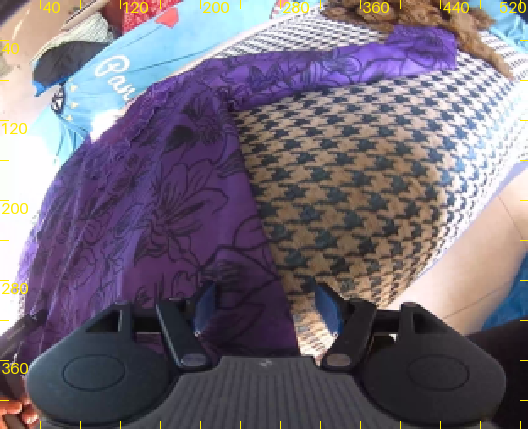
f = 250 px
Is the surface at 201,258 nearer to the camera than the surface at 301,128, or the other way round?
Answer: The surface at 201,258 is closer to the camera.
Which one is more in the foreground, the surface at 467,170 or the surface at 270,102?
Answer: The surface at 467,170 is closer.
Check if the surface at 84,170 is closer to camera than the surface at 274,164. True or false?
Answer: false
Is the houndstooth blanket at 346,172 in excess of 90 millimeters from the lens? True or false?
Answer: true
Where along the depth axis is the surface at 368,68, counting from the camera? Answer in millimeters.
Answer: The depth is 201 millimeters.
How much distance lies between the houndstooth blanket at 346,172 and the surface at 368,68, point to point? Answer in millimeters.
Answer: roughly 133 millimeters
